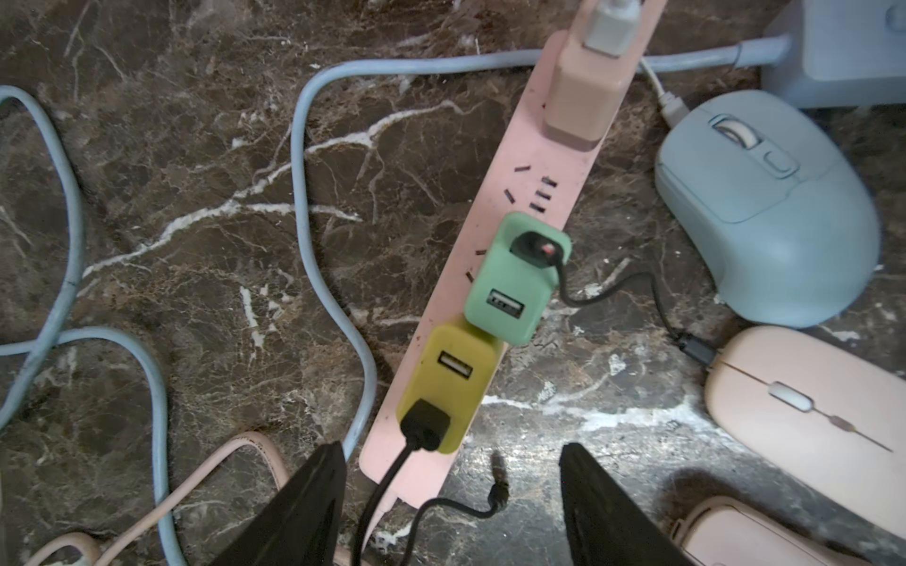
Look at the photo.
1. Which way, and how far, should the hand shift sideways to be centered on the yellow charger near (460, 354)?
right by 4 mm
2. How distant is the green adapter near (514, 284) from the gripper fingertips?
56 mm
3. Need depth of the yellow charger near (460, 354) from the camera.
109 mm
4. Homework: in the wrist camera image, how far above or below the gripper axis is the yellow charger near (460, 354)?
up by 18 mm
